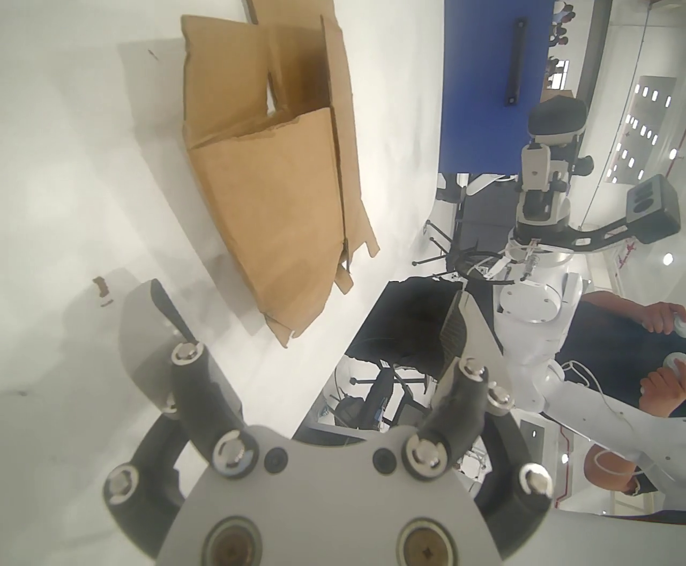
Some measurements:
**Find the depth of the spot at (311, 329). In mm, please. A rough figure will do.**
Approx. 230 mm.

**distance camera the spot at (383, 205)
In mm, please. A rough figure will do.**
Approx. 304 mm.

**Work out how far the spot at (578, 42) is from the camera's viewpoint. In mm, please. A rough figure will do.**
Approx. 3668 mm.

**depth of the spot at (224, 135)
In mm, please. A rough figure will do.**
Approx. 100 mm.

**Of the two, the spot at (393, 132) and the spot at (298, 159), which one is farther back?**
The spot at (393, 132).

